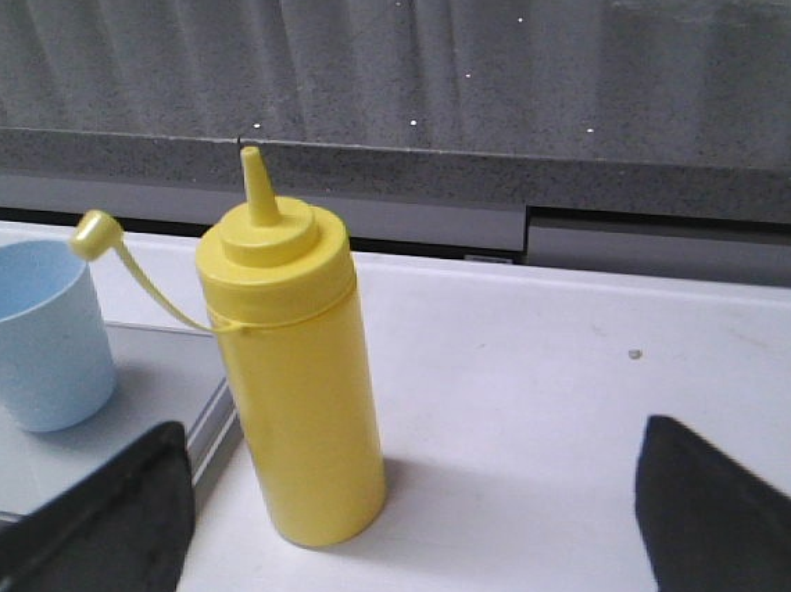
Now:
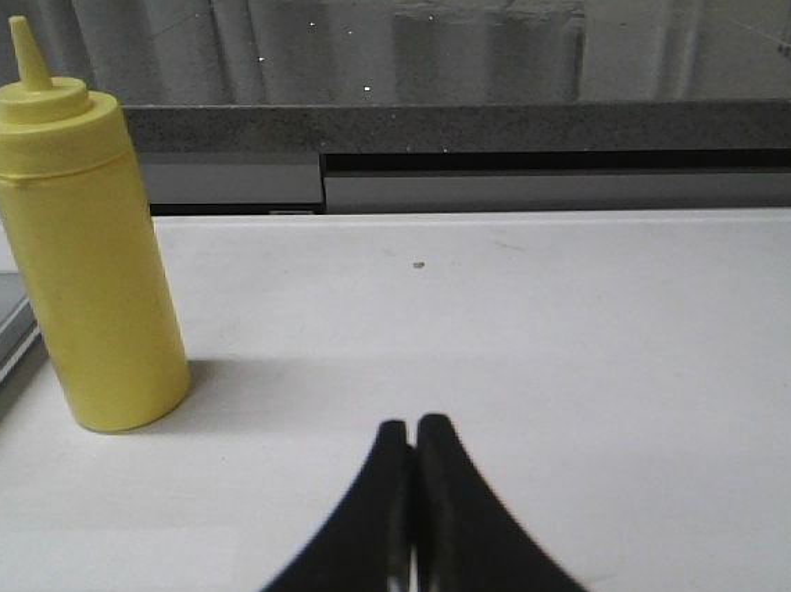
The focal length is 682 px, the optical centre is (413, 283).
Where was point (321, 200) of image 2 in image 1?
[522, 248]
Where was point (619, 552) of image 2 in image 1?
out of view
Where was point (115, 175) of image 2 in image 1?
[337, 314]
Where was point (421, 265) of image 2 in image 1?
[638, 355]
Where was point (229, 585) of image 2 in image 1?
out of view
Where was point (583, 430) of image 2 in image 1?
out of view
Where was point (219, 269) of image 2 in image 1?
[413, 331]
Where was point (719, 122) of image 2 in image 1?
out of view
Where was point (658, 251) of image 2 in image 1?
out of view
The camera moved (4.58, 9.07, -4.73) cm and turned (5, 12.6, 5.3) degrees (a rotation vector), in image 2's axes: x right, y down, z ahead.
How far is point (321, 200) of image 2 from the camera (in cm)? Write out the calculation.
In image 1: (522, 248)
Lens distortion: small
Corrected for the turn = (522, 248) rotated by (-5, -12.6, -5.3) degrees = (370, 305)
Shift in y = 305 - 200 = 105 px
Pixels from centre = 305 - 283 = 22 px
Depth = (focal length · move down - pixels from centre · move ahead) / shift = (682 · 9.07 - 22 · (-4.73)) / 105 = (6185.74 - (-104.06)) / 105 = 6289.8 / 105 = 59.9 cm
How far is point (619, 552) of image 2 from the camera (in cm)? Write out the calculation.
In image 1: out of view, so can't triangulate
Estimated depth ≈ 28.9 cm
